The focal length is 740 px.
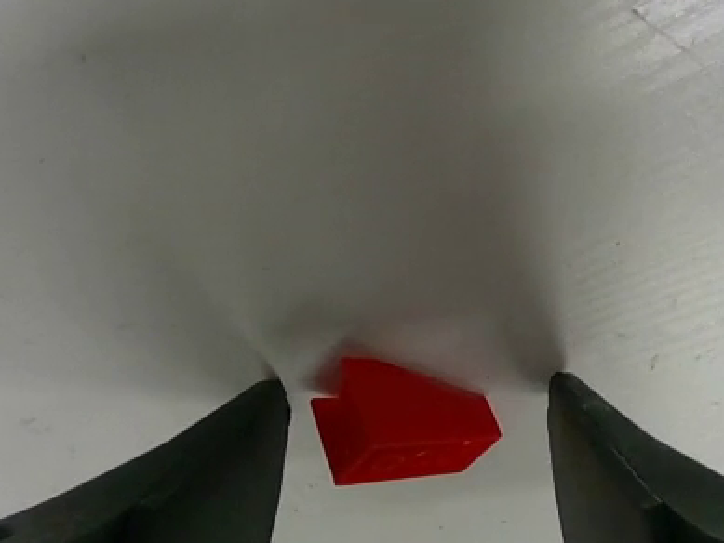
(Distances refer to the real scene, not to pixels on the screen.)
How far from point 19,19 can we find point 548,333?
98mm

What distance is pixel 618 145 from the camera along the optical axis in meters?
0.109

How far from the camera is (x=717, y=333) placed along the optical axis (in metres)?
0.137

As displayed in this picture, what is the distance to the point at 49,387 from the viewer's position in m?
0.152

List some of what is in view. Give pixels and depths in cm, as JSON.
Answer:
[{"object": "red brick", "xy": [401, 424], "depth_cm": 14.0}]

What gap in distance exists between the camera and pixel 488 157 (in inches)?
4.40

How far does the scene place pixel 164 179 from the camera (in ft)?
0.383

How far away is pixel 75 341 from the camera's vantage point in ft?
0.468

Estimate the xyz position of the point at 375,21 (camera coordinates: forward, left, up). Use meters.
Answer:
(0.098, -0.002, 0.033)

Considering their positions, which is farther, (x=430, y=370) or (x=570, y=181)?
(x=430, y=370)

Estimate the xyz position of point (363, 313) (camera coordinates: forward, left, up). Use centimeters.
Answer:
(13.6, -0.1, -0.8)

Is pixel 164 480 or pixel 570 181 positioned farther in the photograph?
pixel 570 181

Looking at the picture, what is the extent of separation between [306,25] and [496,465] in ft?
0.370

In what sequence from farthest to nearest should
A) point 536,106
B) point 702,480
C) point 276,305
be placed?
1. point 276,305
2. point 536,106
3. point 702,480

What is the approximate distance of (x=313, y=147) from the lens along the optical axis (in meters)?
0.112

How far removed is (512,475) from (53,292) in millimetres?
108

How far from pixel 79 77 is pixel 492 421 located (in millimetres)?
97

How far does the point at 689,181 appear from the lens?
0.371ft
